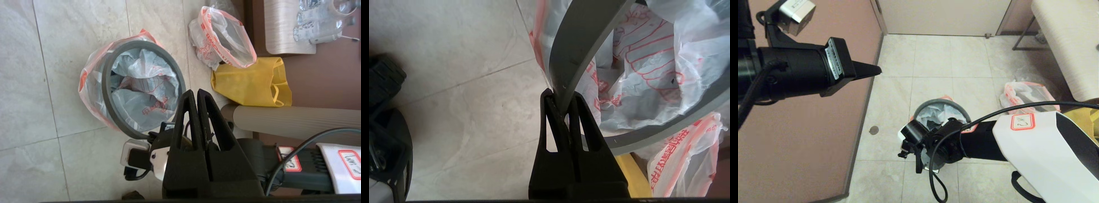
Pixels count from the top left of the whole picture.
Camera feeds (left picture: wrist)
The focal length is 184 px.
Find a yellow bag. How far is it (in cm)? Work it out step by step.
Position in the image: (248, 82)
Endpoints: (210, 82), (287, 82)
Span in the image = 287 − 210 = 77 px
Real span ≈ 37.8 cm
Distance from the camera = focal length × real span / span in the image = 184 × 37.8 / 77 = 90.3 cm
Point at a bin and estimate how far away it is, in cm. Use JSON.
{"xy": [95, 84], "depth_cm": 42.7}
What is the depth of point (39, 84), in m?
0.586
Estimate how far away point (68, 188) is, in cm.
64.1
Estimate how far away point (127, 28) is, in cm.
75.3
